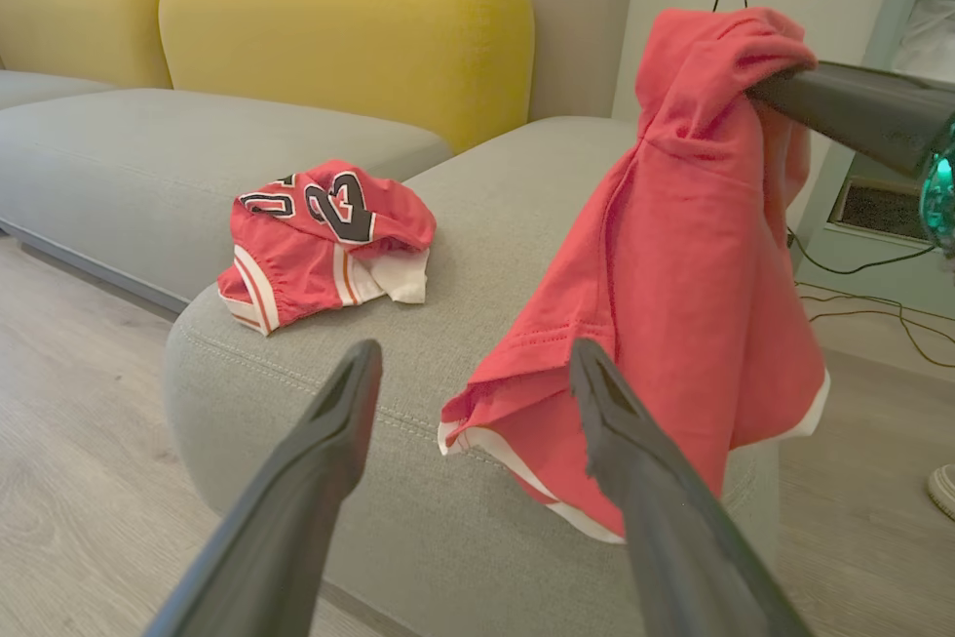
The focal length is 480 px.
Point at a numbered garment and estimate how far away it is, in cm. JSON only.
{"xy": [317, 243], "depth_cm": 40.1}
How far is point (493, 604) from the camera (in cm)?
34.5
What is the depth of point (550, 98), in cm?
128.8
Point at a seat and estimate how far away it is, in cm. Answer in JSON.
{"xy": [500, 214], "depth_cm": 56.8}
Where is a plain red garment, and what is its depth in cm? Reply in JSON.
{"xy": [696, 254], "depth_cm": 17.5}
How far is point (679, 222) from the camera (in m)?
0.178
